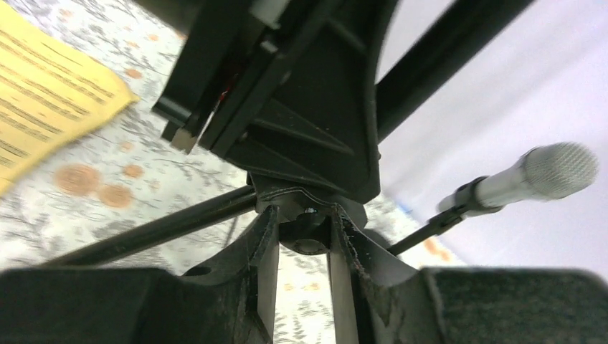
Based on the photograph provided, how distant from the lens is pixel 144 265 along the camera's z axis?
0.32 m

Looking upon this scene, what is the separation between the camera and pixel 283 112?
109mm

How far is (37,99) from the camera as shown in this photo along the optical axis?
0.35m

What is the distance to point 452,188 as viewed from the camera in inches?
22.63

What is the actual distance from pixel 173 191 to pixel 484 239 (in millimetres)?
569

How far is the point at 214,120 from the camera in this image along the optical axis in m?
0.10

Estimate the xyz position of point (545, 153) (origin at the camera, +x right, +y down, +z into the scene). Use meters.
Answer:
(0.200, -0.018, 0.257)

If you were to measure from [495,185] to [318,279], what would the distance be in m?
0.24

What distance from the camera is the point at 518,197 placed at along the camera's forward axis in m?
0.29

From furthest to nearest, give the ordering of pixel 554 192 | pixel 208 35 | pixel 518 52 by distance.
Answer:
pixel 518 52
pixel 554 192
pixel 208 35

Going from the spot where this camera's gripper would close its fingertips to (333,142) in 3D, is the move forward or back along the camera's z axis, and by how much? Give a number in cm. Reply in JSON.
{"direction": "back", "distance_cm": 2.9}

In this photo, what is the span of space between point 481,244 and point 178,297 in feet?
2.26

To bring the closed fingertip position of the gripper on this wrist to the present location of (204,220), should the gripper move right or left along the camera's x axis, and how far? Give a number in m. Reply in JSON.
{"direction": "left", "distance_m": 0.047}

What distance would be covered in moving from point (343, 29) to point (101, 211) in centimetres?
33.7

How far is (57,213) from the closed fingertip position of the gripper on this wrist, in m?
0.29

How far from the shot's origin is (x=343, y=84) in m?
0.10

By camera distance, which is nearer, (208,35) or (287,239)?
(208,35)

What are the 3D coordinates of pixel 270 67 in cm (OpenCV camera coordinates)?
(-1.0, -2.9, 8.4)

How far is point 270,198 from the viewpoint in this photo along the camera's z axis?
14.0 cm

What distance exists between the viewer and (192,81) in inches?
3.45

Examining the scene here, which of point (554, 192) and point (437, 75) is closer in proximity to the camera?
point (437, 75)

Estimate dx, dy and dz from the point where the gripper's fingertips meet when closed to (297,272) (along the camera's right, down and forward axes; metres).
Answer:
(-0.012, 0.110, 0.261)

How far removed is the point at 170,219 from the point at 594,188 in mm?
613

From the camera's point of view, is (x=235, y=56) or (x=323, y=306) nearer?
(x=235, y=56)

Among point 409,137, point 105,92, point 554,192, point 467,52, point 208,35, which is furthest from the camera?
point 409,137

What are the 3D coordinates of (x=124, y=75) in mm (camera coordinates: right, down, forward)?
(-261, -143, 439)

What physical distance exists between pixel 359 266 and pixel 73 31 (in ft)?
1.79
